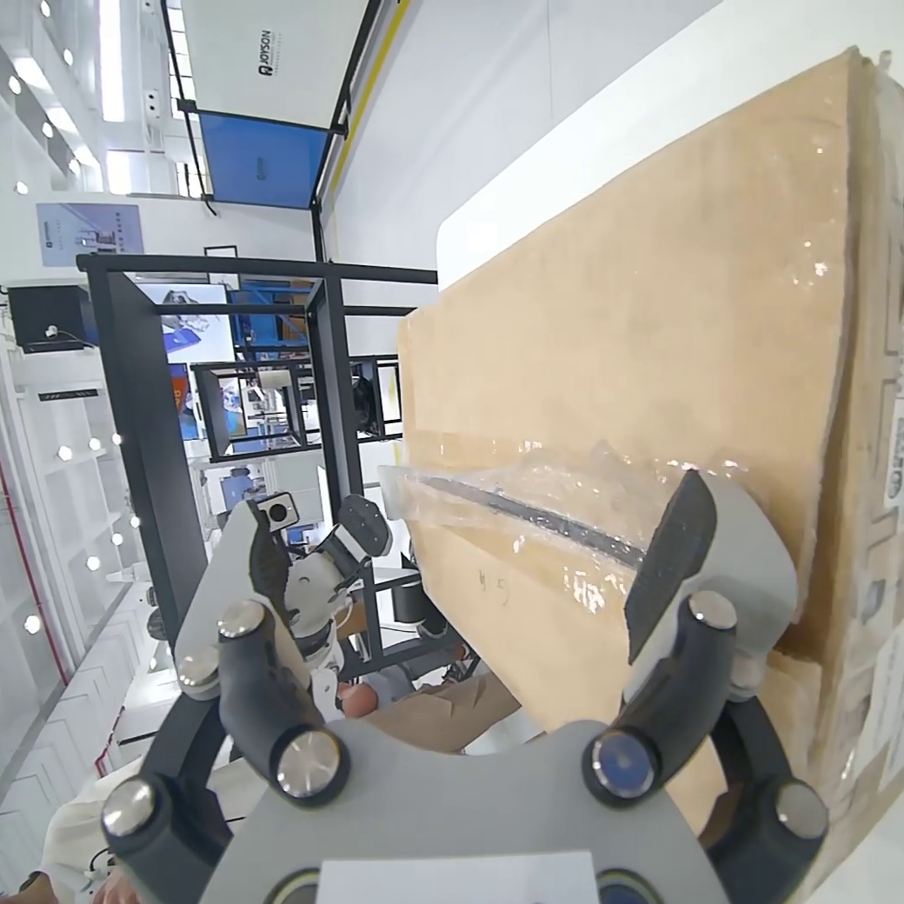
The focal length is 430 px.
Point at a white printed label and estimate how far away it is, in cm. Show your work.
Location: (522, 884)
Endpoints: (319, 884), (595, 884)
Size in the image = 595 - 319 = 276 px
Real size: about 3.0 cm
Depth = focal length * real size / size in the image = 430 * 3.0 / 276 = 4.7 cm
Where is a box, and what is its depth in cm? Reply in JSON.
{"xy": [786, 304], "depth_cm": 8.1}
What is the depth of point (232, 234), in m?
3.065
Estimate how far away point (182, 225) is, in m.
2.943
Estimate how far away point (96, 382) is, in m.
3.647
